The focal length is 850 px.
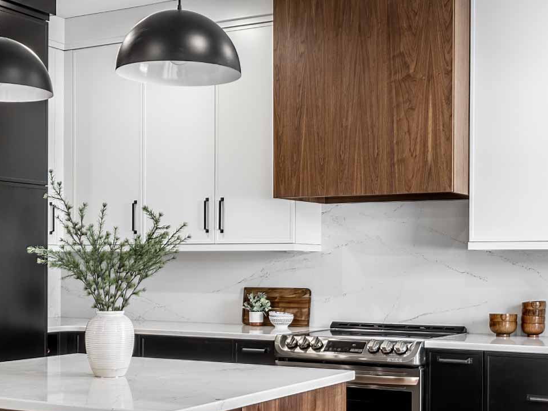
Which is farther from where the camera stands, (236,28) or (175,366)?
(236,28)

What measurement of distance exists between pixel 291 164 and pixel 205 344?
1036 mm

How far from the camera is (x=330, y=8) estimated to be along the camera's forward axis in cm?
424

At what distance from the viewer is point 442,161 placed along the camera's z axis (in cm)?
390

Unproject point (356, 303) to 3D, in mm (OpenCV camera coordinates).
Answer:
(452, 539, 4660)

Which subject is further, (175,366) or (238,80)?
(238,80)

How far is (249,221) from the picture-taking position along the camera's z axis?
4607mm

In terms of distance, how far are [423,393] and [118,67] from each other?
2044mm

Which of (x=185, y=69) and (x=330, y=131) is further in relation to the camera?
(x=330, y=131)

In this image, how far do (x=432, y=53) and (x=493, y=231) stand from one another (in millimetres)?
880

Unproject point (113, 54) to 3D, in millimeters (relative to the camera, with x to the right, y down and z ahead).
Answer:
(-955, -898, 5085)

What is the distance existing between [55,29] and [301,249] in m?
2.10

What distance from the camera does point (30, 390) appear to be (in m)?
2.28

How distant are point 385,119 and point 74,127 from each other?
2.09 meters

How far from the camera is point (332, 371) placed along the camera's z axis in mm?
2687

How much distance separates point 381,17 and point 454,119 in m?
0.63

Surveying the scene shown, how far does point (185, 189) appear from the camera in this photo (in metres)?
4.81

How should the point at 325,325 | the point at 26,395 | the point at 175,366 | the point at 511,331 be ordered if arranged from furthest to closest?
the point at 325,325, the point at 511,331, the point at 175,366, the point at 26,395

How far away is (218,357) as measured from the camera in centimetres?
438

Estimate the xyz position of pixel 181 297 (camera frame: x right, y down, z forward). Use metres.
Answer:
(-0.57, 0.57, 5.25)

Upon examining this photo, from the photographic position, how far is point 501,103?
397 cm

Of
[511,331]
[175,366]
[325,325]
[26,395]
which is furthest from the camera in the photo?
[325,325]

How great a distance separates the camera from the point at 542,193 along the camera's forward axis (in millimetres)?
3849
